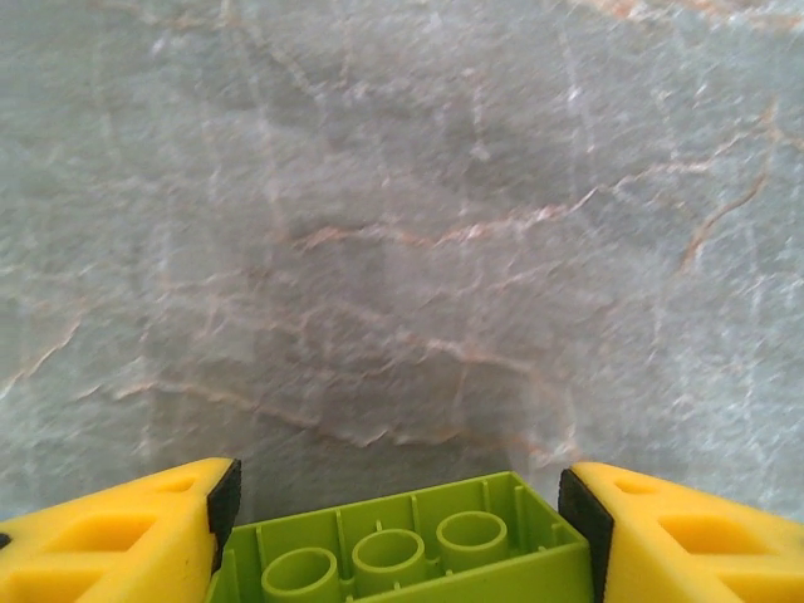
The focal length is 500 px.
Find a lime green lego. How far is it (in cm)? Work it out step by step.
Location: (490, 524)
Edges: (230, 537), (583, 537)
Span in the image = 583 - 230 = 353 px
True span ≈ 6.0 cm
Depth = focal length * true span / span in the image = 500 * 6.0 / 353 = 8.5 cm
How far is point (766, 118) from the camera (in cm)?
11.5
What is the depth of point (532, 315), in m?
0.109
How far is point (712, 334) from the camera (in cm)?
11.6
